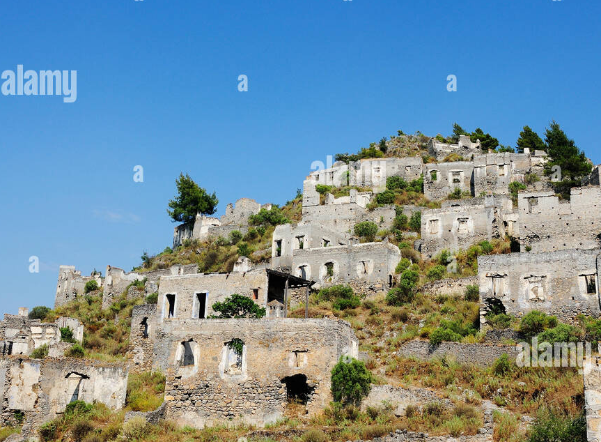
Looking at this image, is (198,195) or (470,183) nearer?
(470,183)

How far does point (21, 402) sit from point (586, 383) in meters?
23.9

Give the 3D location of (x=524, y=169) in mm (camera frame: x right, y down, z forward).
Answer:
(20687, -4796, 66524)

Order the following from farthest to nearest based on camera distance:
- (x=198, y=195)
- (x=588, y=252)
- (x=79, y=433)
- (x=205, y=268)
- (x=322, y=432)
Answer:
(x=198, y=195), (x=205, y=268), (x=588, y=252), (x=79, y=433), (x=322, y=432)

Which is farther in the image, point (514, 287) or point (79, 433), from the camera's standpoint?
point (514, 287)

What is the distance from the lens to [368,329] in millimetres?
39958

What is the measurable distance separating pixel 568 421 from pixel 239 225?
2202 inches

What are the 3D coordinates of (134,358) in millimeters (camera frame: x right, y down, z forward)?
(-8551, 7089, 38562)

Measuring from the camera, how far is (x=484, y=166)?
212ft

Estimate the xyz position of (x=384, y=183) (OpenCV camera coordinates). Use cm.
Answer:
(829, -376, 7212)

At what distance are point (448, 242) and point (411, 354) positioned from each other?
1956 centimetres

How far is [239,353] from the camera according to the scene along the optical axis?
2902 centimetres

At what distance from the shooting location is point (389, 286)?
4793 centimetres

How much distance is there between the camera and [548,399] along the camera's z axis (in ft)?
81.9

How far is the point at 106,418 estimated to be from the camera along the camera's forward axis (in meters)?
30.1

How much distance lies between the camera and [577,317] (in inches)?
1437

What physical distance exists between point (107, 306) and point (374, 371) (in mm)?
35064

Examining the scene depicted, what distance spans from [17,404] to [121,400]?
4129mm

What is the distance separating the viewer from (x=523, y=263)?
38.8 metres

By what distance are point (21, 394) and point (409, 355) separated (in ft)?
55.5

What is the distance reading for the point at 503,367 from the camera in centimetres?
2944

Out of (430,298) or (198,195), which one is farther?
(198,195)

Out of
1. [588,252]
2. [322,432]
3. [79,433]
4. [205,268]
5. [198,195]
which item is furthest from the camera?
[198,195]
